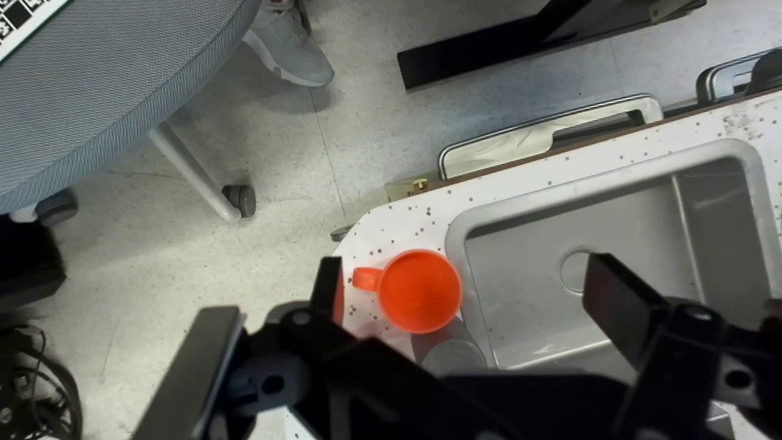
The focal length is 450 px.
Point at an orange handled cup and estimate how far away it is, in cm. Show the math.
Position in the image: (421, 291)
Endpoints: (379, 305), (459, 277)
Size in the image = sqrt((459 - 379)**2 + (305 - 277)**2) = 85 px
Actual size ~ 5.8 cm
Depth = focal length * actual size / size in the image = 450 * 5.8 / 85 = 30.7 cm
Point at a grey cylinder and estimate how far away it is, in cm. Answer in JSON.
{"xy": [453, 355], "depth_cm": 27.6}
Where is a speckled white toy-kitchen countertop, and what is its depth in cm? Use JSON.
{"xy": [398, 228], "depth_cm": 34.1}
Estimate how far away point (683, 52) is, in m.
0.90
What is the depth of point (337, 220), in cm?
89.9
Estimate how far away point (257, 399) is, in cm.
9.5
